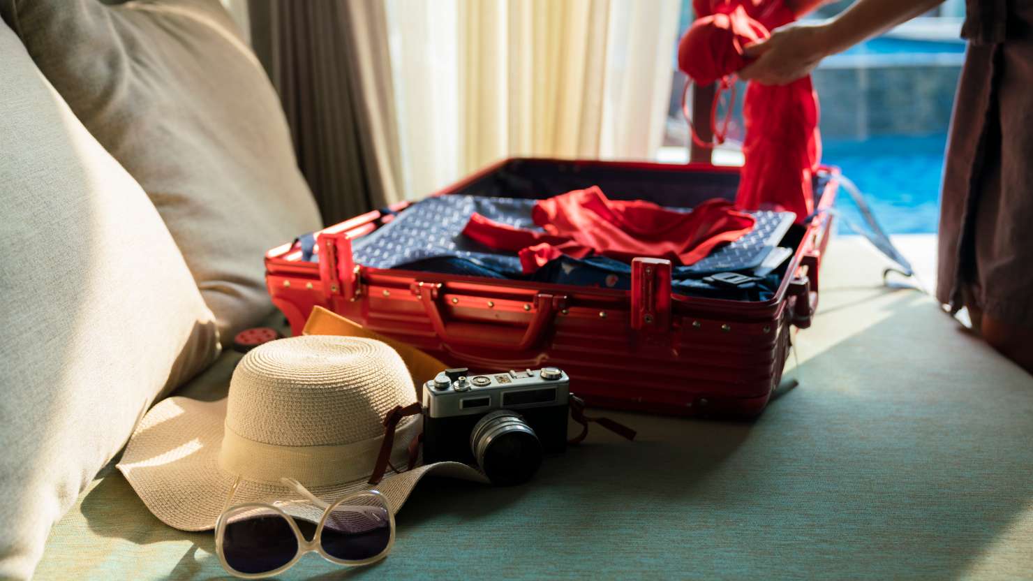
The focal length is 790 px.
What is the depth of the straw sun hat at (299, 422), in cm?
77.9
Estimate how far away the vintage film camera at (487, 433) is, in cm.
80.9
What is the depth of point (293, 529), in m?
0.679
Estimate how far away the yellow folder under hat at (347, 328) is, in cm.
103.4
